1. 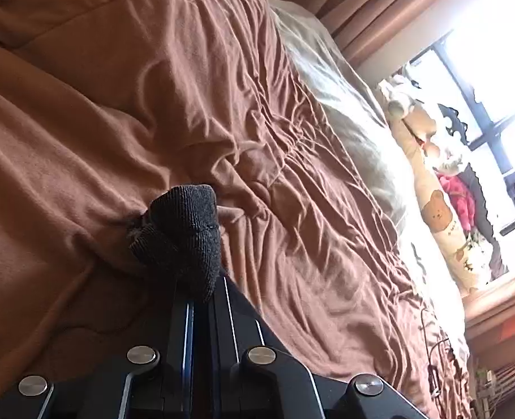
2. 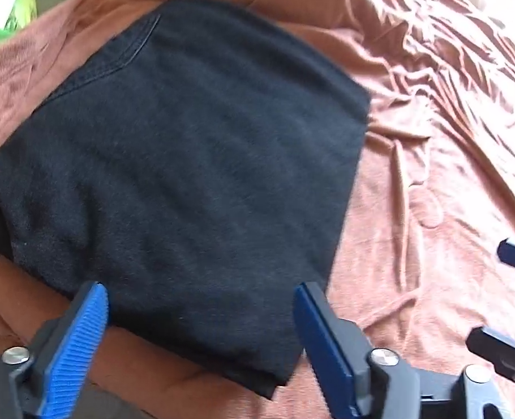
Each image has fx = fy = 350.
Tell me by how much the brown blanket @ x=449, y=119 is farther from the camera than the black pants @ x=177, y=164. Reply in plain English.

Seen from the camera, the brown blanket @ x=449, y=119 lies further off than the black pants @ x=177, y=164 by about 22 cm.

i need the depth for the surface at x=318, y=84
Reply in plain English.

The depth of the surface at x=318, y=84 is 30 cm.

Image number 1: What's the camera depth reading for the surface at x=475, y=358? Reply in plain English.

The surface at x=475, y=358 appears at a camera distance of 156 cm.

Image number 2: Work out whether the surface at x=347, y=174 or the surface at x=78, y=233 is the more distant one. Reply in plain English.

As for the surface at x=347, y=174 and the surface at x=78, y=233, the farther away is the surface at x=347, y=174.

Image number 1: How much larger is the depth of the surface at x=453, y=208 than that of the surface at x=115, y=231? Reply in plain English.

From the viewpoint, the surface at x=453, y=208 is farther than the surface at x=115, y=231 by approximately 129 cm.

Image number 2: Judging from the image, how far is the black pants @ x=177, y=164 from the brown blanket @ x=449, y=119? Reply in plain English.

The real-world distance between the black pants @ x=177, y=164 and the brown blanket @ x=449, y=119 is approximately 41 cm.

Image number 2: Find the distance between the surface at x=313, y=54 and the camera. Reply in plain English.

In camera coordinates, the surface at x=313, y=54 has a depth of 31 cm.

